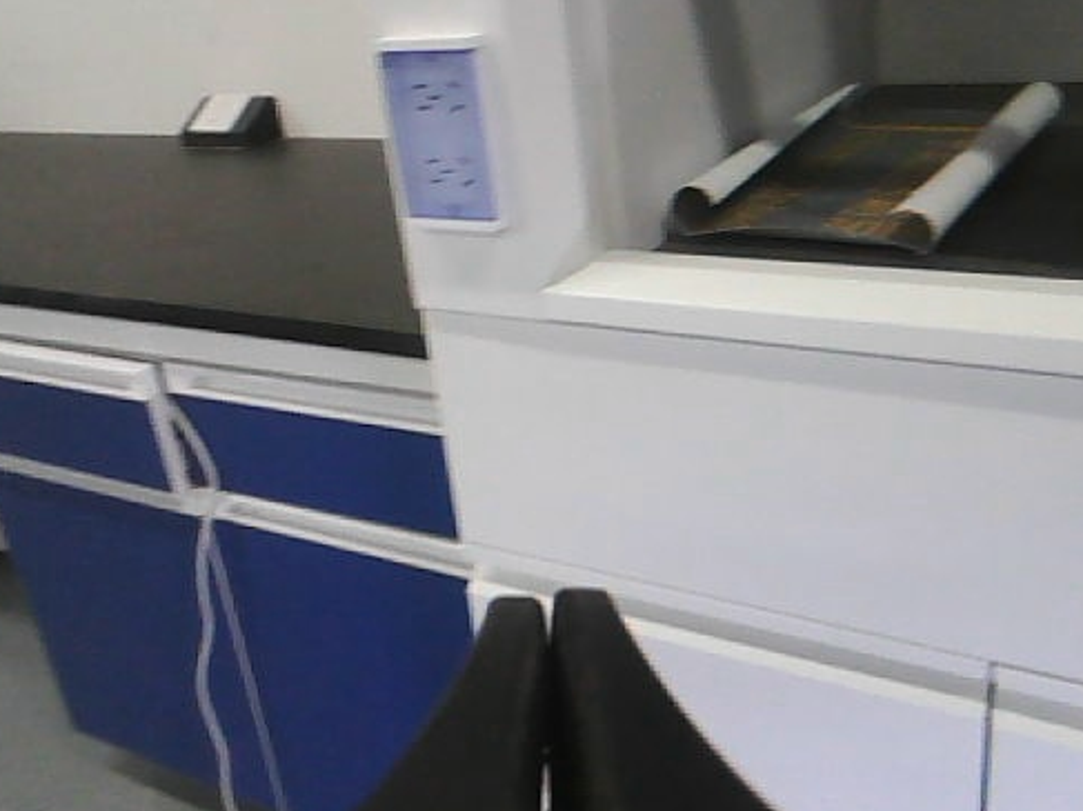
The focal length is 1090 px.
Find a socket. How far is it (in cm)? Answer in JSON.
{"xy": [430, 83], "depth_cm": 62.5}
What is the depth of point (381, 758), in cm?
117.9
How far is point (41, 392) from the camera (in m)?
1.150
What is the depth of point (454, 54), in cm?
60.9
